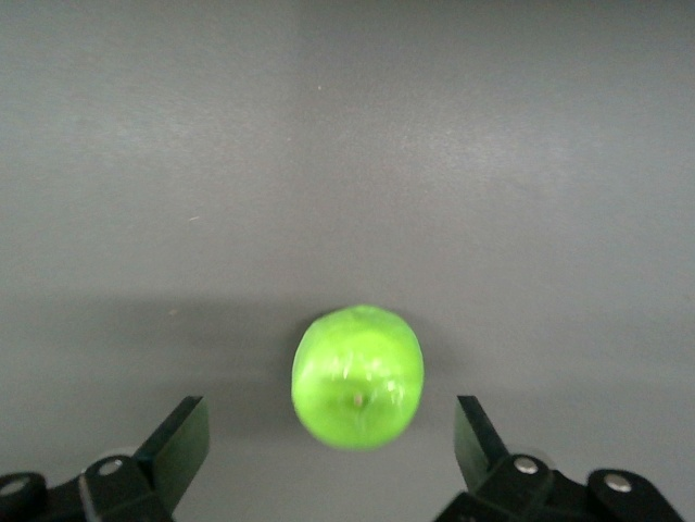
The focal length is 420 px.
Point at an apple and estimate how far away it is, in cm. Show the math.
Position in the image: (358, 370)
Endpoints: (357, 306), (357, 449)
Size in the image = 449 − 306 = 143 px
True size ≈ 7.3 cm
Depth = focal length × true size ÷ size in the image = 420 × 7.3 ÷ 143 = 21.4 cm
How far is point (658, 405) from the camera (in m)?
0.273
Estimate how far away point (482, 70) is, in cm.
25.5
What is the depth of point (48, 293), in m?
0.269
